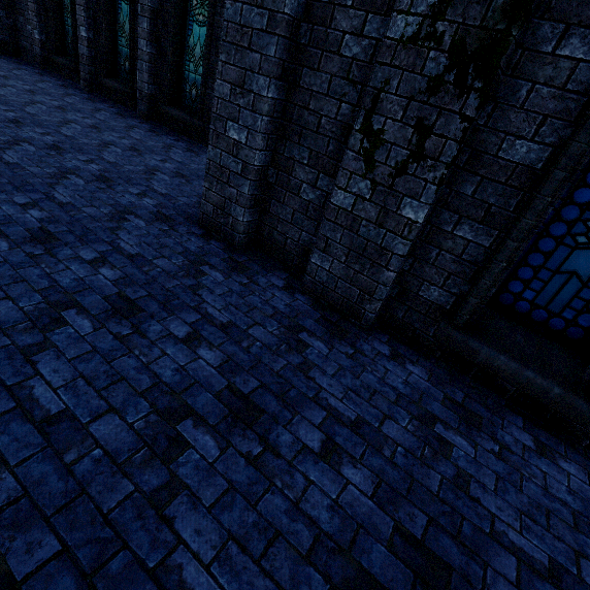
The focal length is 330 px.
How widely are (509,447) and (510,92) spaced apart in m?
3.03

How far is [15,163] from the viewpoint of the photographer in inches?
195

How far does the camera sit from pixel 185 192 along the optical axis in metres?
5.81

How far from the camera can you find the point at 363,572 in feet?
6.16

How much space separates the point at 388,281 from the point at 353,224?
0.71 meters

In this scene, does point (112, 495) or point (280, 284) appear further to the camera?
point (280, 284)

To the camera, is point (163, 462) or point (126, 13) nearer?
point (163, 462)

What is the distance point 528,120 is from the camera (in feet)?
8.66

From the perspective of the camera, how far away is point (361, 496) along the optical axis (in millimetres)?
2225

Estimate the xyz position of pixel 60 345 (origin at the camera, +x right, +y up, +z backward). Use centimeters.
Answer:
(-180, -38, -257)

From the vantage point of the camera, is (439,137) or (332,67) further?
(332,67)

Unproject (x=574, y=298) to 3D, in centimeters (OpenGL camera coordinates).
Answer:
(276, -3, -322)

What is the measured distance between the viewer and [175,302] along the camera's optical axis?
3332 mm

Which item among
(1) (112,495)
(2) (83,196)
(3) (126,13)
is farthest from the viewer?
(3) (126,13)

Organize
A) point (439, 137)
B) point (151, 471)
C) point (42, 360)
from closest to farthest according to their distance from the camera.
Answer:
point (151, 471) → point (42, 360) → point (439, 137)

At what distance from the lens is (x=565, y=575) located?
216 centimetres

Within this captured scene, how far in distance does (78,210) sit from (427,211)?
4.24 meters

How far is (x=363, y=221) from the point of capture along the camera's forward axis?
3417 millimetres

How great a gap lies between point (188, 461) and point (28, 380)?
1239mm

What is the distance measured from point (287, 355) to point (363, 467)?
3.78 ft

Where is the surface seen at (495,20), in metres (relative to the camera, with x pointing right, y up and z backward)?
(1.47, 2.01, -2.35)

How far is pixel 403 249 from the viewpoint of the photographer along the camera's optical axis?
329 cm

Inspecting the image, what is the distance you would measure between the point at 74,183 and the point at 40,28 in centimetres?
1110
